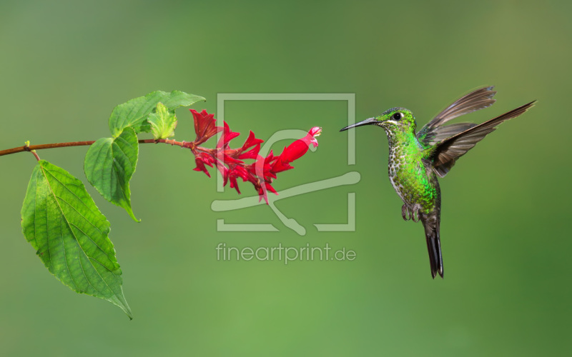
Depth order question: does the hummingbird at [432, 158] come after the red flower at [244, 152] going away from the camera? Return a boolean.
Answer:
True
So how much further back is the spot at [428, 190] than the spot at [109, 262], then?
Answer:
7.7 centimeters
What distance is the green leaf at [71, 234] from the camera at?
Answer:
44.6 centimeters
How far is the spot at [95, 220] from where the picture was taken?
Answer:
44.1 centimeters
